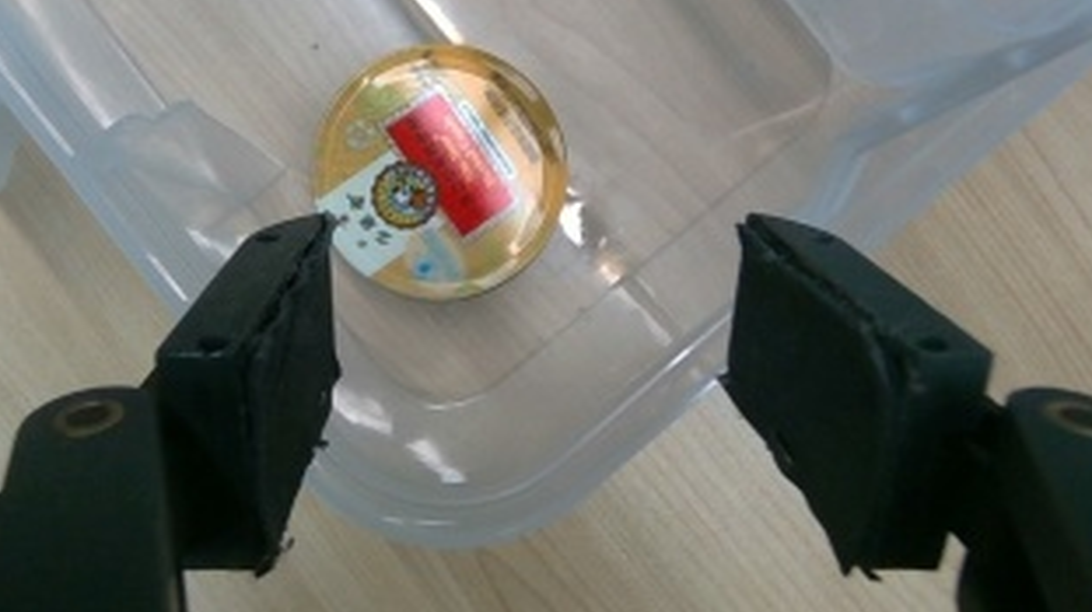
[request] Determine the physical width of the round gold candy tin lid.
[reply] ~2.7 inches
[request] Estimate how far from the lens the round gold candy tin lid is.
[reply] ~8.1 inches
